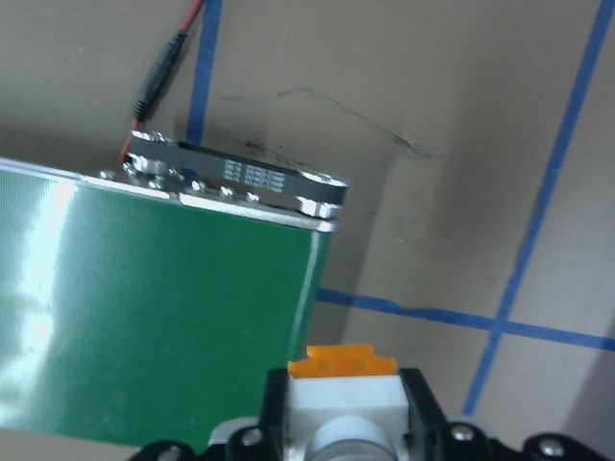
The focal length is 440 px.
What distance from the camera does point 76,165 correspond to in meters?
0.284

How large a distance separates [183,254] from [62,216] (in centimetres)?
6.2

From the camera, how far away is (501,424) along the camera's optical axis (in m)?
0.354

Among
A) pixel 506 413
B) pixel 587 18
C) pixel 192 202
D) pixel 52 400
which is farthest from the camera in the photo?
pixel 506 413

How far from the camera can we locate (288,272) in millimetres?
237

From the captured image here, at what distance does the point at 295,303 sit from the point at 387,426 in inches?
4.29

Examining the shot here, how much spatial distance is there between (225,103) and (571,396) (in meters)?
0.342

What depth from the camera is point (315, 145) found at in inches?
11.37

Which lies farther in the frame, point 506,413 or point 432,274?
point 506,413

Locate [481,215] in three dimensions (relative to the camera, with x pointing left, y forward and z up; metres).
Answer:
(-0.118, 0.307, 0.010)

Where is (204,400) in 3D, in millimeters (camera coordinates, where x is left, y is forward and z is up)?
(61, 253, -97)

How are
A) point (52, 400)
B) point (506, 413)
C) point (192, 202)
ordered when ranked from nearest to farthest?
point (192, 202)
point (52, 400)
point (506, 413)

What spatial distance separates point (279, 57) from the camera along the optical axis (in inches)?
10.76

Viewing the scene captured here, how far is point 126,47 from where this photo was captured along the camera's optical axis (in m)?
0.268

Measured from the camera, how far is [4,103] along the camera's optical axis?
272 mm

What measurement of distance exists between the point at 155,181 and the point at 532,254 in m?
0.257

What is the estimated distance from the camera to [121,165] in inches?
11.20

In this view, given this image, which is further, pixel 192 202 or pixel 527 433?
pixel 527 433

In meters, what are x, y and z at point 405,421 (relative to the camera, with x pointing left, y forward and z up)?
(-0.030, 0.140, -0.060)

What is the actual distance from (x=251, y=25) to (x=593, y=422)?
15.55 inches

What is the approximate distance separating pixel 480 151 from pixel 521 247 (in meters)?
0.076

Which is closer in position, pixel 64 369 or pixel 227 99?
pixel 64 369

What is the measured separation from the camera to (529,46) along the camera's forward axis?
27.9cm
